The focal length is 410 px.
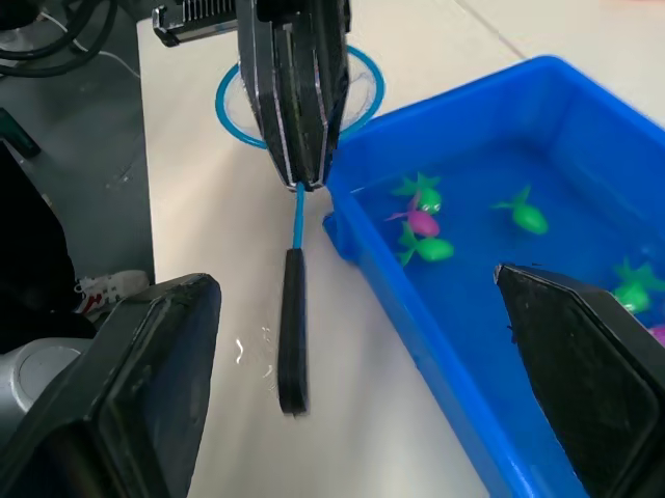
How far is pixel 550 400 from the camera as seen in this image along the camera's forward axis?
7.8 cm

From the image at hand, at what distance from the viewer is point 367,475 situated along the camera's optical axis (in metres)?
0.224

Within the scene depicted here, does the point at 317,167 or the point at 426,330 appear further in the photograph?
the point at 426,330

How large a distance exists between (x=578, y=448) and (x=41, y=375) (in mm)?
385

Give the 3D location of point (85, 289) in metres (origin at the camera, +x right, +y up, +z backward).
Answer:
(-0.550, -0.098, -0.901)

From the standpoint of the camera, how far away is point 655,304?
0.236 m

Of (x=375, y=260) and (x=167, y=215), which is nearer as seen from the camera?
(x=375, y=260)

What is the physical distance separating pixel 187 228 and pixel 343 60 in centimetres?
24.2

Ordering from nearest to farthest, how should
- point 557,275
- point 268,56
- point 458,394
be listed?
point 557,275
point 268,56
point 458,394

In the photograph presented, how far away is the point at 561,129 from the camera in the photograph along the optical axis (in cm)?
29.4

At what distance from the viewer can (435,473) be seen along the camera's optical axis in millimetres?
218

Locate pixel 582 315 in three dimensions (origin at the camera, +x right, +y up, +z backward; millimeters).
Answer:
(42, -12, -68)

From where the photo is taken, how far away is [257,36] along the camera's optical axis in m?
0.123

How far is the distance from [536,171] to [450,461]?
0.700 feet

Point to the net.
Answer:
(295, 224)

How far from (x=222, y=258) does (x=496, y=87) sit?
9.15 inches

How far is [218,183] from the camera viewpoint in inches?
13.95

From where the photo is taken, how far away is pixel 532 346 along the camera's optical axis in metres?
0.084
